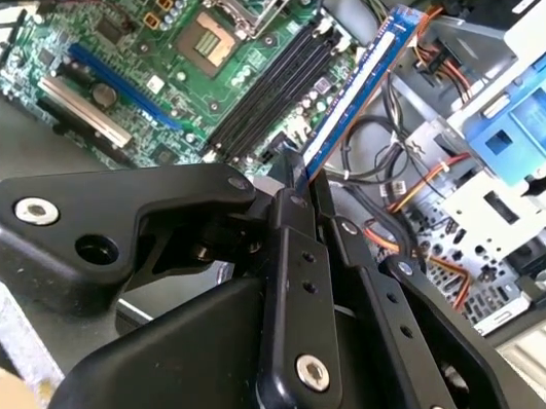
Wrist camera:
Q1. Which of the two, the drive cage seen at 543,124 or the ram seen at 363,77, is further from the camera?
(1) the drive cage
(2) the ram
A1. 1

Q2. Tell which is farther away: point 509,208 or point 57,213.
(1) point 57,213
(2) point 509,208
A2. 2

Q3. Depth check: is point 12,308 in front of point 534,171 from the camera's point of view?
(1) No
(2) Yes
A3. 2

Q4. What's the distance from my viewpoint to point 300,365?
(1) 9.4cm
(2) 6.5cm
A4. 2

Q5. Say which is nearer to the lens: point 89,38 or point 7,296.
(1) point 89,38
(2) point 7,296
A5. 2

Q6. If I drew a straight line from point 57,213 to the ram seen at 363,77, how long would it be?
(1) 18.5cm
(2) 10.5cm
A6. 2

